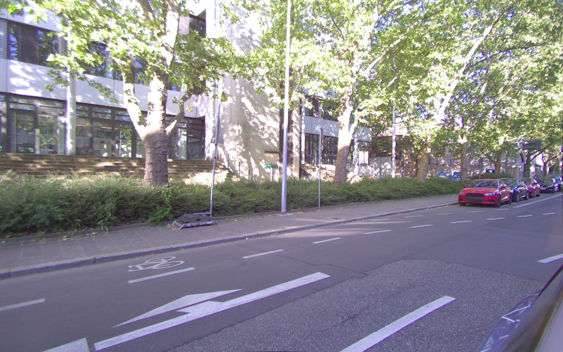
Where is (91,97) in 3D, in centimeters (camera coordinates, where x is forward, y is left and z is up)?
(1779, 1139, 443)

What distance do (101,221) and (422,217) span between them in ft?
33.5

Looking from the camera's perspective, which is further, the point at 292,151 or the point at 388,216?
the point at 292,151

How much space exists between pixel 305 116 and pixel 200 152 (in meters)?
11.3

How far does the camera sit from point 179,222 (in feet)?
26.0

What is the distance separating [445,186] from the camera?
21592 mm

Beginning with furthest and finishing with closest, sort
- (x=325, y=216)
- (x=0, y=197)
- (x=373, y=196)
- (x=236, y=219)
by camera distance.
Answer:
(x=373, y=196) > (x=325, y=216) > (x=236, y=219) > (x=0, y=197)

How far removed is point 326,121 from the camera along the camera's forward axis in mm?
31691

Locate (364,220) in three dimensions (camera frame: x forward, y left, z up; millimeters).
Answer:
(10141, -3013, -1596)

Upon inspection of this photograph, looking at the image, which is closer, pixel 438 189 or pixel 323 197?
pixel 323 197

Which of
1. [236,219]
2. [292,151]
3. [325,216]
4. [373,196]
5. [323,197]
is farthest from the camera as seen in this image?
[292,151]

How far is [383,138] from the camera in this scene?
135ft

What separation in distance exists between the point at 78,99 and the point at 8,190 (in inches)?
502

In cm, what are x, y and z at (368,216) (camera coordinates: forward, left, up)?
(1080, -337, -157)

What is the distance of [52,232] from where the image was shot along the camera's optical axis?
21.1 feet

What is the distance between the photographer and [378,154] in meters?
46.7

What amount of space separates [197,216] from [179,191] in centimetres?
98

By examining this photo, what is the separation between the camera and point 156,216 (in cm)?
780

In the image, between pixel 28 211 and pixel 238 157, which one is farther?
pixel 238 157

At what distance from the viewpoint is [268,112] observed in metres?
20.4

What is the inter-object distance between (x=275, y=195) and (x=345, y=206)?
3.61 meters

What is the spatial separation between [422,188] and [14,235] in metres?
18.9

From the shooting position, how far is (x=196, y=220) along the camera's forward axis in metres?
7.96
